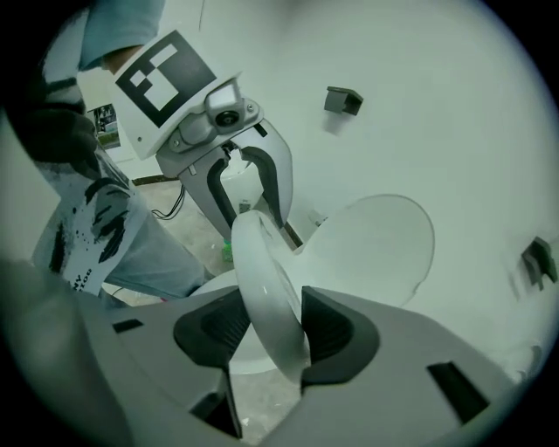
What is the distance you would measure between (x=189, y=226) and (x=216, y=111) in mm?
1146

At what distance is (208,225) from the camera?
101.1cm

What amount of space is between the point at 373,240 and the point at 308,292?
0.36 m

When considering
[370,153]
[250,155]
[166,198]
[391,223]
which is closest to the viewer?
[250,155]

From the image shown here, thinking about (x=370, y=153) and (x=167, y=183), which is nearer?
(x=370, y=153)

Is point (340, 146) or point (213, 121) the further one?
point (340, 146)

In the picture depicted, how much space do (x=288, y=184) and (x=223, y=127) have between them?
3.11 inches

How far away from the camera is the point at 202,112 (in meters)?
0.07

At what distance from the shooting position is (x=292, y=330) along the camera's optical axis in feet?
0.23

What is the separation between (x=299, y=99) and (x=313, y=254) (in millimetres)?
1098

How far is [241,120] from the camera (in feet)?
0.28

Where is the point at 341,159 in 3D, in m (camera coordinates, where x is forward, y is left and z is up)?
(0.659, -0.350, 0.352)

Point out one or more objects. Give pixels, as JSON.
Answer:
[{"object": "toilet seat", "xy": [266, 288]}]

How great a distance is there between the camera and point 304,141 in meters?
0.86

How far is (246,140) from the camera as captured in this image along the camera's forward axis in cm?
10.3

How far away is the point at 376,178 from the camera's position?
0.53 metres

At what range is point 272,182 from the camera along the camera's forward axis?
130mm

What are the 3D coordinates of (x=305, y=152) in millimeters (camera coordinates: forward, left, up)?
(874, -185, 501)
